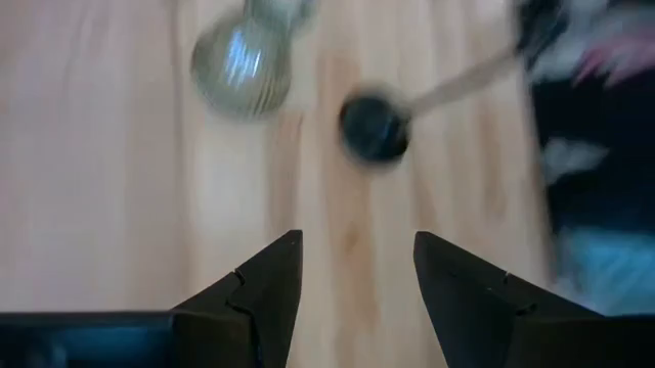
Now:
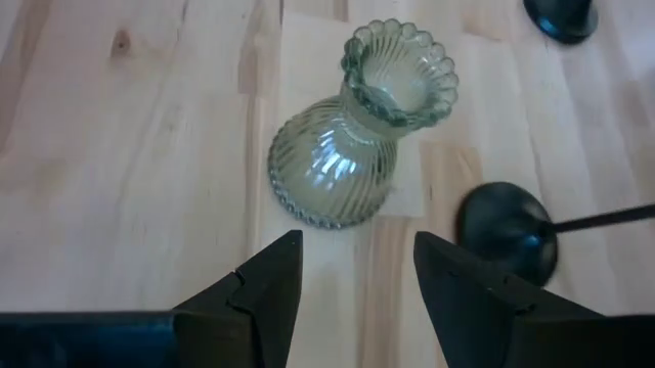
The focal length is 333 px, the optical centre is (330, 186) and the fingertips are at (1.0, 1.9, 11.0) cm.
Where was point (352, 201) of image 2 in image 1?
[259, 92]
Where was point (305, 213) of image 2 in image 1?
[223, 108]
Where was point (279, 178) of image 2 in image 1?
[200, 79]
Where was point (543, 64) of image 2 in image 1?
out of view
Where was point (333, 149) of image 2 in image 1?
[241, 45]
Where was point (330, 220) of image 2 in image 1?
[243, 111]
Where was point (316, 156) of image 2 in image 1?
[229, 54]
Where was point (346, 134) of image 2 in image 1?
[252, 31]
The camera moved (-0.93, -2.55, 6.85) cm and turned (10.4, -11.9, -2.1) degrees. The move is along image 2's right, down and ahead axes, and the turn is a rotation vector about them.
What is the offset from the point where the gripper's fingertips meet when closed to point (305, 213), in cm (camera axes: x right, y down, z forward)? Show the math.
Match in image 1: (223, 108)
Lens distortion: small
Corrected for the turn = (223, 108) rotated by (-10.4, 11.9, 2.1) degrees = (299, 170)
Shift in y = 170 − 213 = -43 px
Pixels from centre = 170 − 186 = -16 px
Depth = (focal length × move down − pixels from centre × move ahead) / shift = (333 × (-2.55) − (-16) × 6.85) / (-43) = (-849.15 − (-109.6)) / (-43) = -739.55 / (-43) = 17.2 cm
Right of the camera = (x − centre x) × depth / focal length = (305 − 330) × 17.2 / 333 = -1.3 cm
Down from the camera = (y − centre y) × depth / focal length = (213 − 186) × 17.2 / 333 = 1.4 cm
From the fingertips = (right, down, depth) − fingertips = (-1.3, 1.4, 17.2) − (1.0, 1.9, 11.0) = (-2.3, -0.5, 6.2) cm
Between the fingers? no
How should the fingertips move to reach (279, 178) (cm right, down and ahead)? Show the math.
Match in image 1: (200, 79)
Lens distortion: small
Corrected for the turn = (200, 79) rotated by (-10.4, 11.9, 2.1) degrees = (281, 144)
Shift in y = 144 − 178 = -34 px
Pixels from centre = 144 − 186 = -42 px
Depth = (focal length × move down − pixels from centre × move ahead) / shift = (333 × (-2.55) − (-42) × 6.85) / (-34) = (-849.15 − (-287.7)) / (-34) = -561.45 / (-34) = 16.5 cm
Right of the camera = (x − centre x) × depth / focal length = (279 − 330) × 16.5 / 333 = -2.5 cm
Down from the camera = (y − centre y) × depth / focal length = (178 − 186) × 16.5 / 333 = -0.4 cm
From the fingertips = (right, down, depth) − fingertips = (-2.5, -0.4, 16.5) − (1.0, 1.9, 11.0) = (-3.5, -2.3, 5.5) cm
Between the fingers? no
